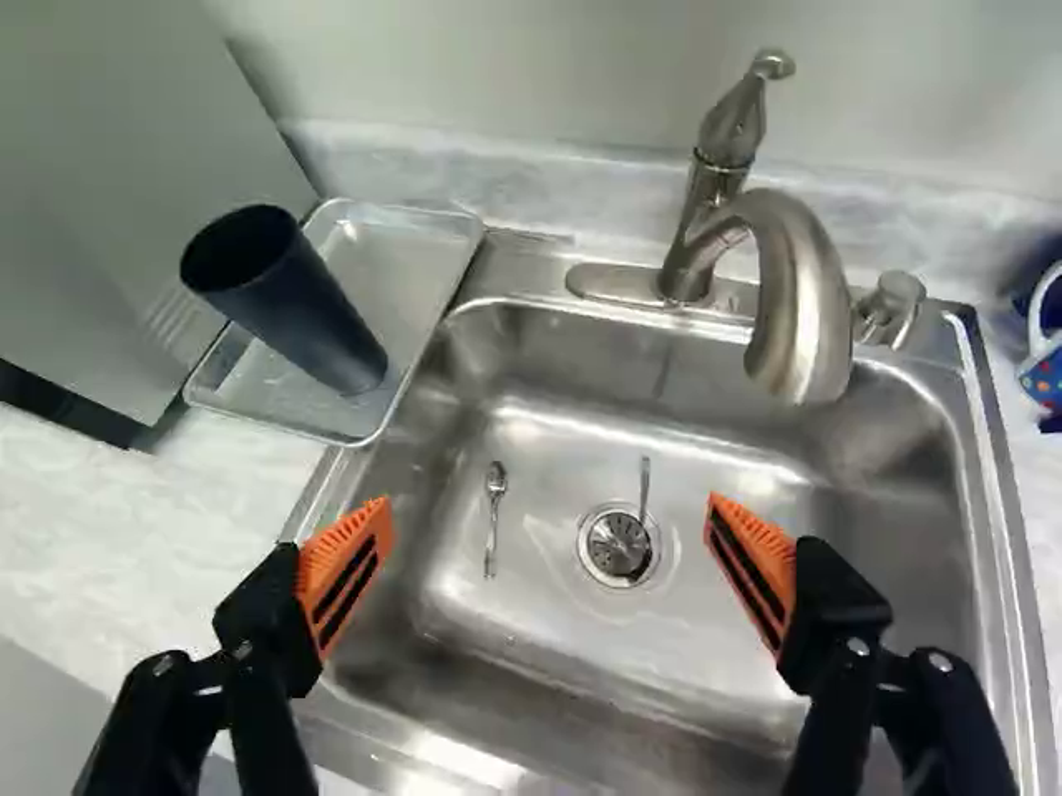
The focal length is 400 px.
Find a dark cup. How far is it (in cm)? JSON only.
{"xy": [301, 317], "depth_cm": 30.4}
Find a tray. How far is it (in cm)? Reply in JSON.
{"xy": [427, 267], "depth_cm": 48.9}
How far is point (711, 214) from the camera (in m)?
0.308
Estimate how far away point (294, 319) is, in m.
0.301
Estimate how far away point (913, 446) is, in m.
0.389
